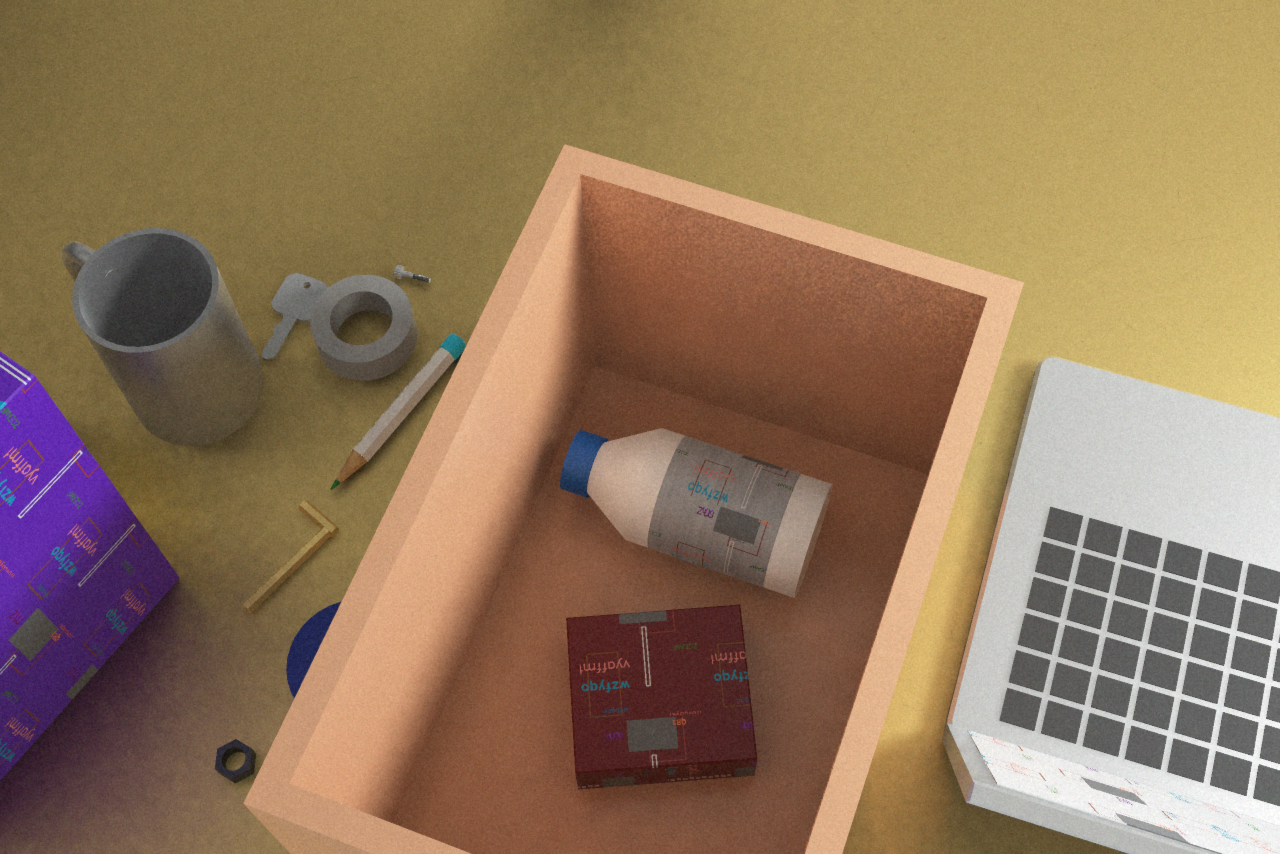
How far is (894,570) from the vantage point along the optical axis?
0.784 meters

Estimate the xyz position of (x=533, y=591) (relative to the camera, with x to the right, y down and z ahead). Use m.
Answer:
(-0.051, 0.079, 0.782)

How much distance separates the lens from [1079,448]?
0.802m

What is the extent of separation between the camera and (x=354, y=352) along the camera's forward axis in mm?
824

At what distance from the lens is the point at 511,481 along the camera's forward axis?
74.3 cm

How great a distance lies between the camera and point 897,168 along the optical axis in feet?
2.930

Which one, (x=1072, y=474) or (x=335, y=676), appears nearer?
(x=335, y=676)

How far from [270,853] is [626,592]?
20.0 centimetres

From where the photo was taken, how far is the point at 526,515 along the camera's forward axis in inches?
31.23

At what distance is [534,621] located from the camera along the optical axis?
2.542 ft

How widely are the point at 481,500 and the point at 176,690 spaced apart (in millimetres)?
186

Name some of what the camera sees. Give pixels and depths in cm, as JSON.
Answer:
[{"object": "nut", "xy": [230, 750], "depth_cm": 74.6}, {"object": "pencil", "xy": [401, 406], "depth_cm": 82.0}]

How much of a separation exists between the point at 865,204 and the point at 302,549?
34.9 centimetres

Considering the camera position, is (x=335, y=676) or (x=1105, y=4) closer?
(x=335, y=676)

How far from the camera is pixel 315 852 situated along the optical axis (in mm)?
611

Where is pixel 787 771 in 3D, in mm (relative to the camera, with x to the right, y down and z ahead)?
(67, 156, 740)

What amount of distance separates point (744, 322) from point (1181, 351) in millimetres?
249

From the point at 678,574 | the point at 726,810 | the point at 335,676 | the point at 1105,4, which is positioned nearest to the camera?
the point at 335,676
